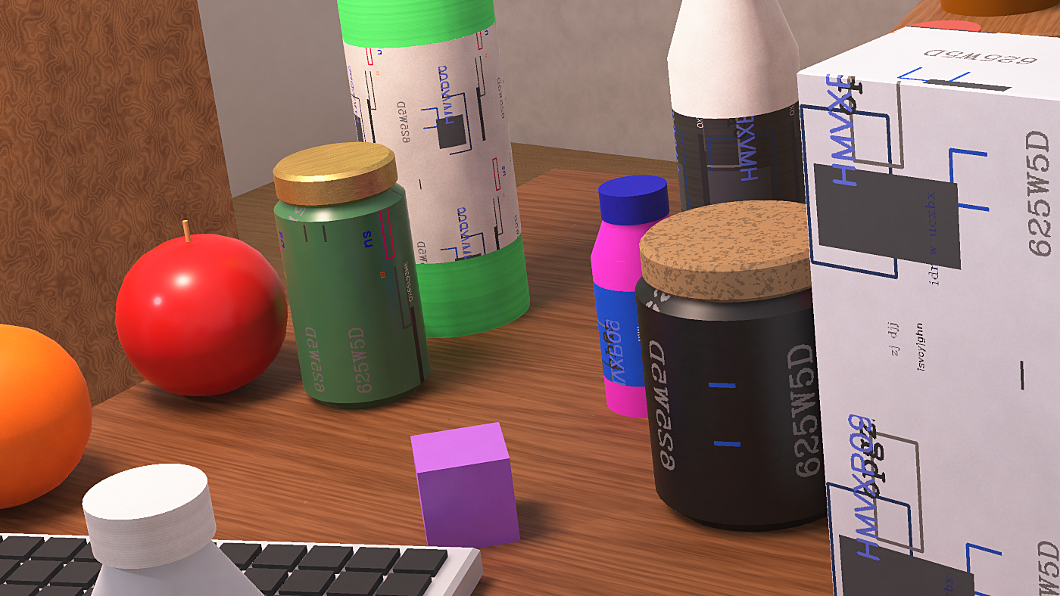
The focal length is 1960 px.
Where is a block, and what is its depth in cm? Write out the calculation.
Position in the image: (466, 487)
Edges: (457, 429), (475, 547)
Span in the image = sqrt((475 - 457)^2 + (547 - 429)^2) = 119 px
Real span ≈ 4.9 cm
Distance from the camera = focal length * real span / span in the image = 1960 * 4.9 / 119 = 80.7 cm
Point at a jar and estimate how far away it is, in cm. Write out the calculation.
Position in the image: (350, 274)
Edges: (330, 145), (374, 407)
Span in the image = sqrt((374 - 330)^2 + (407 - 145)^2) = 266 px
Real span ≈ 12.3 cm
Distance from the camera = focal length * real span / span in the image = 1960 * 12.3 / 266 = 90.6 cm
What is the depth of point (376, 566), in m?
0.73
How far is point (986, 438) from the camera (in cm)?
61.2
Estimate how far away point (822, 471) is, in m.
0.75
